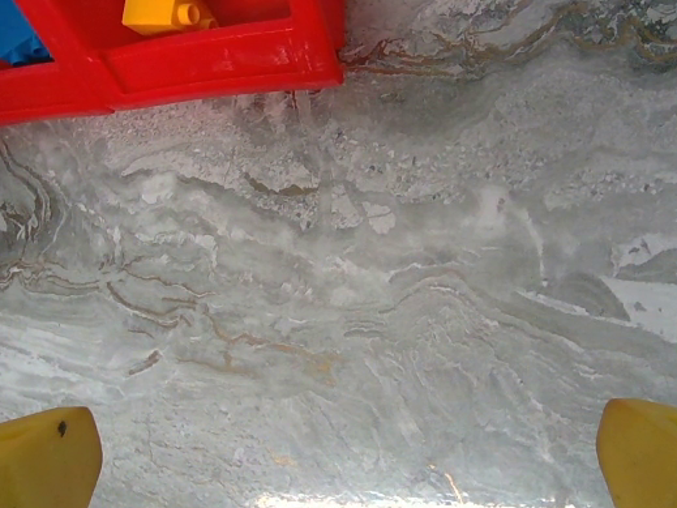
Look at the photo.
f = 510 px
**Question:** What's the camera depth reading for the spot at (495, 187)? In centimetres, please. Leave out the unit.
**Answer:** 20.0

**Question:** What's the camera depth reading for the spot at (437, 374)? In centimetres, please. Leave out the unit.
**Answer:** 20.8

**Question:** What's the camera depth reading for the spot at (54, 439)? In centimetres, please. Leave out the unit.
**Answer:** 8.2

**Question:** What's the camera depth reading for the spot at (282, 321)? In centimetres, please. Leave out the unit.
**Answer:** 23.7

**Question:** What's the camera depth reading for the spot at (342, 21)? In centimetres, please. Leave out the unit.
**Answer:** 21.9

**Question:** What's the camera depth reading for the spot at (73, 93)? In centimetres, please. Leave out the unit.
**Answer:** 24.3

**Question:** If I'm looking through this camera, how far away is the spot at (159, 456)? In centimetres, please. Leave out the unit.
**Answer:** 26.4

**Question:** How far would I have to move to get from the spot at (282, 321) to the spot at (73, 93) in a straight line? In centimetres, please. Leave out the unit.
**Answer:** 14.9

